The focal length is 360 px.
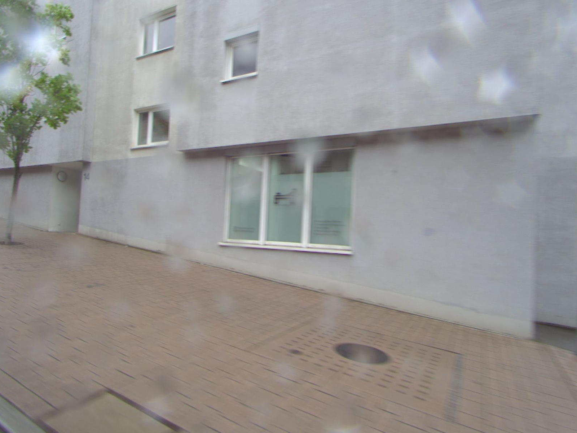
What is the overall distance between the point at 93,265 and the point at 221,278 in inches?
107

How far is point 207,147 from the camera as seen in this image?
352 inches

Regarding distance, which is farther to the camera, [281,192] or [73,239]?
[73,239]

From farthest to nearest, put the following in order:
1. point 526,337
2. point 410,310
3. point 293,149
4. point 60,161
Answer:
point 60,161 → point 293,149 → point 410,310 → point 526,337

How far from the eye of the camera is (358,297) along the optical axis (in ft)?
23.6

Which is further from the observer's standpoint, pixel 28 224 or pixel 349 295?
pixel 28 224

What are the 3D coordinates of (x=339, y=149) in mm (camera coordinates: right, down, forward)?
(1106, -1383, 7758)

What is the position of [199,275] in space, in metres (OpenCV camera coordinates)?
(-1.93, 1.24, 7.63)

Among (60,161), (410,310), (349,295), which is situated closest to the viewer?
(410,310)

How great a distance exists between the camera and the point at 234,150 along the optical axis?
885 centimetres

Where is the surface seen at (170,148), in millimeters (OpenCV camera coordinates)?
(-3350, -1837, 9970)

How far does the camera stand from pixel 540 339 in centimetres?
617

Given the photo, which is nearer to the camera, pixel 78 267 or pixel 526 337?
pixel 526 337

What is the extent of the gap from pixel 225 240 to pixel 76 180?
8271mm

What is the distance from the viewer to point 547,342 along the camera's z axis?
6.06 m

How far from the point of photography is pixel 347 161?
1011cm

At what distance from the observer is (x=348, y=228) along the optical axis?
25.0ft

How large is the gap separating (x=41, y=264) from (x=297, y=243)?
5.29m

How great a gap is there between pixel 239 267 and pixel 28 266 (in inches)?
169

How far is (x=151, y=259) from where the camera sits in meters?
8.78

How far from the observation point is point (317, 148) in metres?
7.87

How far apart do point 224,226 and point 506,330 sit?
6.22 m

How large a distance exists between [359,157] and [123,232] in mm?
7463
